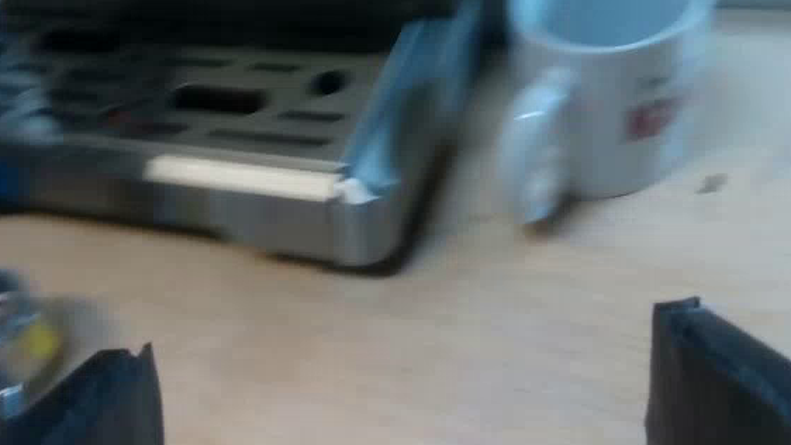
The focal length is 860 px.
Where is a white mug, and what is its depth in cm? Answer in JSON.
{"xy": [610, 16], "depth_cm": 42.2}
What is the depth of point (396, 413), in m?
0.370
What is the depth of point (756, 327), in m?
0.364
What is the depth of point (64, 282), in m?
0.455
